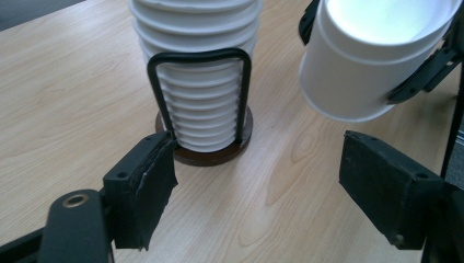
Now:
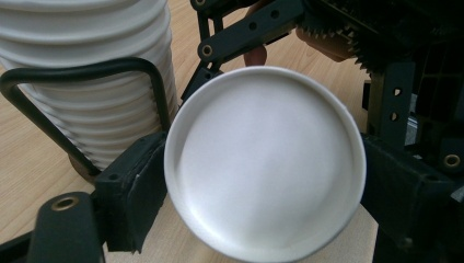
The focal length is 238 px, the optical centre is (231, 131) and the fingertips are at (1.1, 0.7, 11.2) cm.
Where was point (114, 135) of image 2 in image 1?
[202, 111]
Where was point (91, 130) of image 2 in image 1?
[188, 106]
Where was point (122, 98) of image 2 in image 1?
[218, 80]
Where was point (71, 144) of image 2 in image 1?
[169, 118]
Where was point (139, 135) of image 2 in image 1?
[220, 113]
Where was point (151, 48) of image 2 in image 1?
[247, 42]
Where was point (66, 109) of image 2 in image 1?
[178, 85]
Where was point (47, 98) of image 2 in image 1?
[168, 76]
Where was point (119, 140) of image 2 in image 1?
[206, 117]
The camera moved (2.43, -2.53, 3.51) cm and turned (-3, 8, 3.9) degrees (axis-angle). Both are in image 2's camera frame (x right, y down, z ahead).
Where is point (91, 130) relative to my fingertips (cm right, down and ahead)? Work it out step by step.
Same point in image 1: (188, 106)
Lens distortion: small
Corrected for the turn = (188, 106) rotated by (3, -8, -3.9) degrees = (150, 96)
Shift in x = 150 - 91 = 59 px
Pixels from centre = 150 - 231 = -81 px
Depth = (focal length × move right - pixels from centre × move ahead) / shift = (238 × 2.43 - (-81) × 3.51) / 59 = (578.34 - (-284.31)) / 59 = 862.65 / 59 = 14.6 cm
Right of the camera = (x - centre x) × depth / focal length = (91 - 231) × 14.6 / 238 = -8.6 cm
Down from the camera = (y - centre y) × depth / focal length = (130 - 131) × 14.6 / 238 = -0.1 cm
Offset = (right, down, depth) - fingertips = (-8.6, -0.1, 14.6) - (1.1, 0.7, 11.2) = (-9.7, -0.8, 3.4) cm
Would the fingertips close on that exact spot? no
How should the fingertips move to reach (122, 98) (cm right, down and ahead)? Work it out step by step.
Same point in image 1: (218, 80)
Lens distortion: small
Corrected for the turn = (218, 80) rotated by (3, -8, -3.9) degrees = (180, 68)
Shift in x = 180 - 122 = 58 px
Pixels from centre = 180 - 231 = -51 px
Depth = (focal length × move right - pixels from centre × move ahead) / shift = (238 × 2.43 - (-51) × 3.51) / 58 = (578.34 - (-179.01)) / 58 = 757.35 / 58 = 13.1 cm
Right of the camera = (x - centre x) × depth / focal length = (122 - 231) × 13.1 / 238 = -6.0 cm
Down from the camera = (y - centre y) × depth / focal length = (98 - 131) × 13.1 / 238 = -1.8 cm
Offset = (right, down, depth) - fingertips = (-6.0, -1.8, 13.1) - (1.1, 0.7, 11.2) = (-7.1, -2.5, 1.9) cm
Would the fingertips close on that exact spot? no
